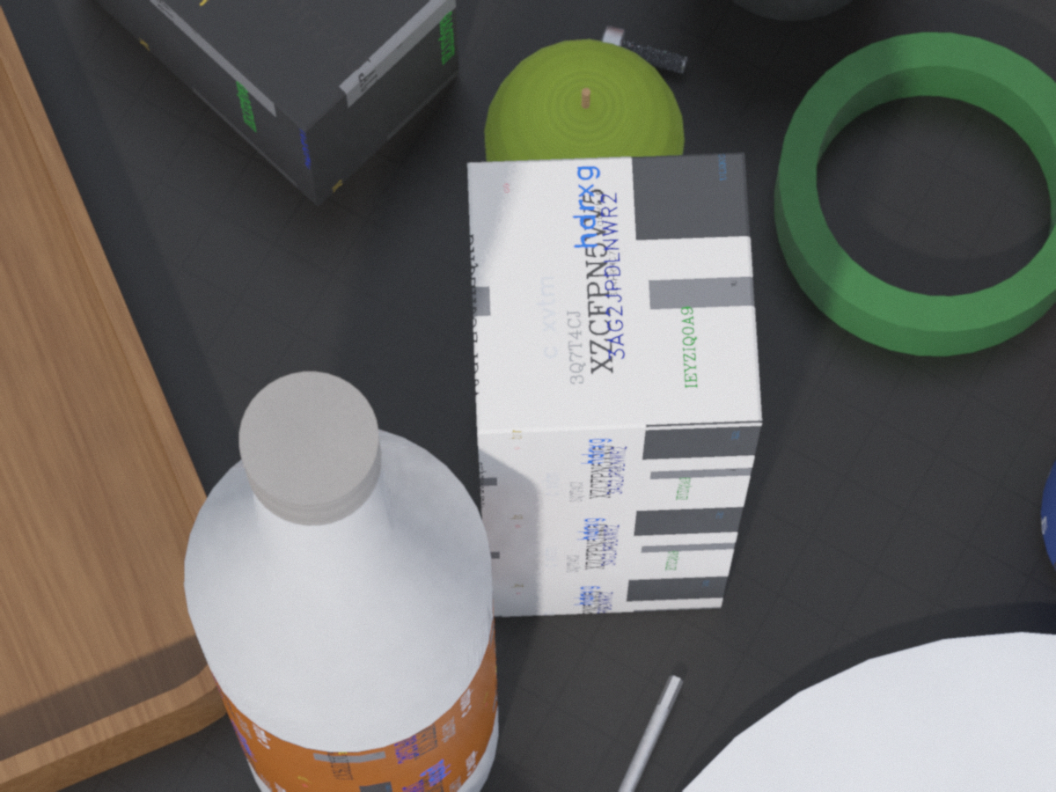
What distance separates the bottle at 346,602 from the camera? roughly 31.1 inches
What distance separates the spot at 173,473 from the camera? roughly 39.9 inches
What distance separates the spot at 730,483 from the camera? roughly 35.2 inches
